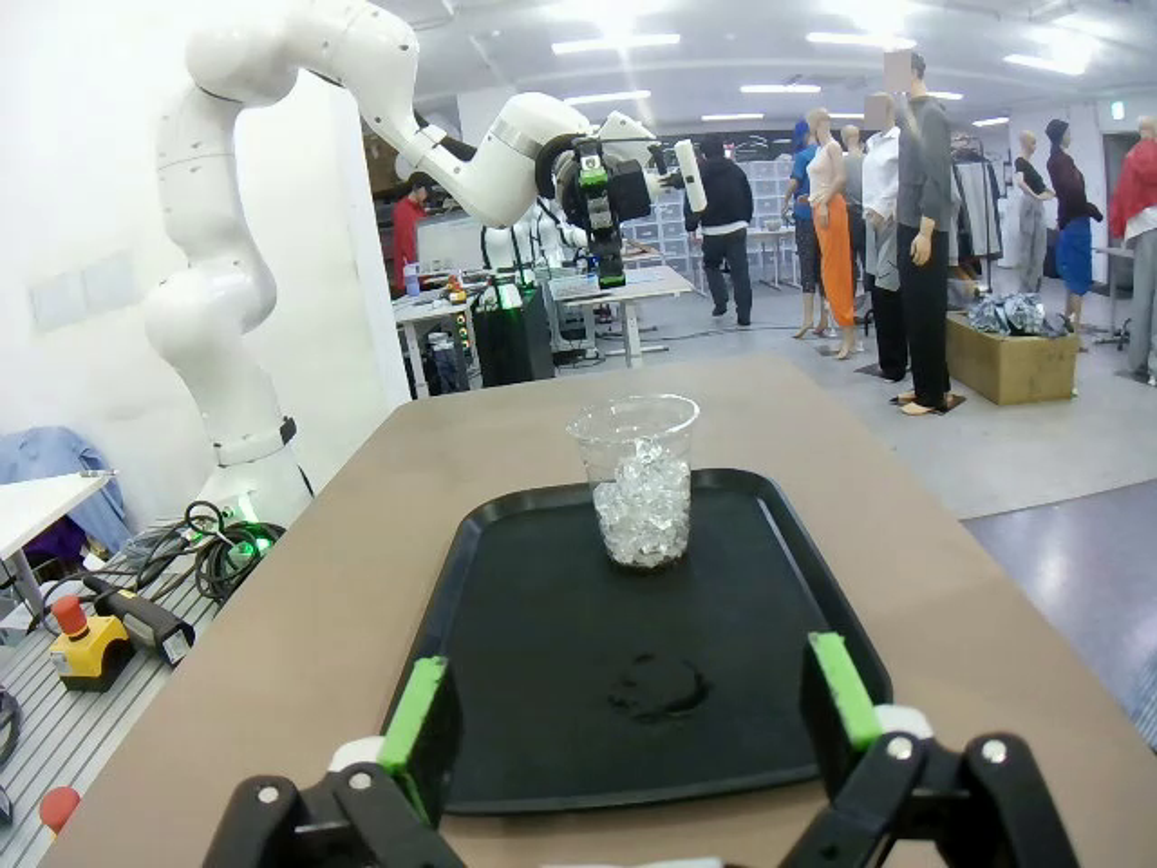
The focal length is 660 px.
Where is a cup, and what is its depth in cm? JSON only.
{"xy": [633, 438], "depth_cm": 40.7}
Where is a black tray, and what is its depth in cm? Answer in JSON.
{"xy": [561, 641], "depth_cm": 38.1}
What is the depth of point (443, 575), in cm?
45.5
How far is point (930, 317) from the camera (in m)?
2.760
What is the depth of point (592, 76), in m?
5.031
